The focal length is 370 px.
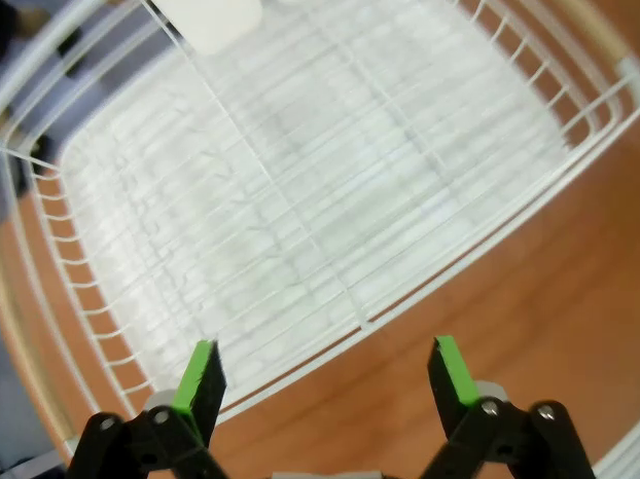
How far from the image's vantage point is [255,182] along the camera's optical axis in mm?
319

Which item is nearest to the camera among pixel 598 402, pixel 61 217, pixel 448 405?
pixel 448 405

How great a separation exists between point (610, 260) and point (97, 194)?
1.679ft

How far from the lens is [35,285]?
344mm

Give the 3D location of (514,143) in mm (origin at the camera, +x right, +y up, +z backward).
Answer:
(174, 87, -295)

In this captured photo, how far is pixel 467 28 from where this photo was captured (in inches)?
12.37

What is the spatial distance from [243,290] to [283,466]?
16.1 cm

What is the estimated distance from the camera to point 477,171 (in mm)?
297

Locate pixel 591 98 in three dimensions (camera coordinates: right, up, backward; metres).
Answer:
(0.277, 0.146, -0.290)

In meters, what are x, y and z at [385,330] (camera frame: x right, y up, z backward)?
(0.052, -0.073, -0.290)

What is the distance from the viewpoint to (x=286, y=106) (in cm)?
32.5

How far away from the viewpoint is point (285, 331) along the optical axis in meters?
0.299

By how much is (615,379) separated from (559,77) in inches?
11.88

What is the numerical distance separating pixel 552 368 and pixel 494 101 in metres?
0.246

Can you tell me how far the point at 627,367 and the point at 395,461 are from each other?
0.241 meters

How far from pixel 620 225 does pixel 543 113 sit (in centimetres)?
13.1

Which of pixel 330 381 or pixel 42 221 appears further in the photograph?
pixel 42 221

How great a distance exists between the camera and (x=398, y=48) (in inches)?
12.58

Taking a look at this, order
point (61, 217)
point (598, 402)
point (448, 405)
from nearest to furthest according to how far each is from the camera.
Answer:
point (448, 405), point (598, 402), point (61, 217)

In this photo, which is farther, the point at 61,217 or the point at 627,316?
the point at 61,217

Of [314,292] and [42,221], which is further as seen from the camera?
[42,221]

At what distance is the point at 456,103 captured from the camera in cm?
30.6

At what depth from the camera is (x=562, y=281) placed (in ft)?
0.904
